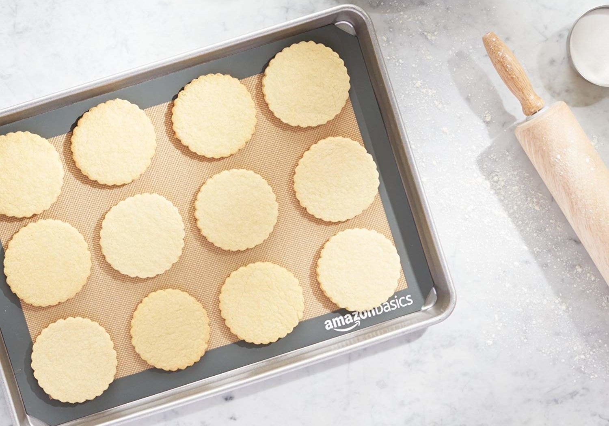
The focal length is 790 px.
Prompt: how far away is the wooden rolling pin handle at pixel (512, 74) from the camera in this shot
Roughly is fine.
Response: 80 centimetres

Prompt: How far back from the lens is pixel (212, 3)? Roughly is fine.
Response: 84 centimetres

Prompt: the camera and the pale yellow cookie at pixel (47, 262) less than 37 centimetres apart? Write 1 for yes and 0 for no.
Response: 0

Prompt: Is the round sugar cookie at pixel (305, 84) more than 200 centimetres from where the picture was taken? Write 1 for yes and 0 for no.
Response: 0

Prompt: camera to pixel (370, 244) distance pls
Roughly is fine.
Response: 82 centimetres

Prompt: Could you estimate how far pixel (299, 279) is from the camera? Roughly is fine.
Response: 82 centimetres

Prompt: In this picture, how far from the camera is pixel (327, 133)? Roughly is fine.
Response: 82 centimetres

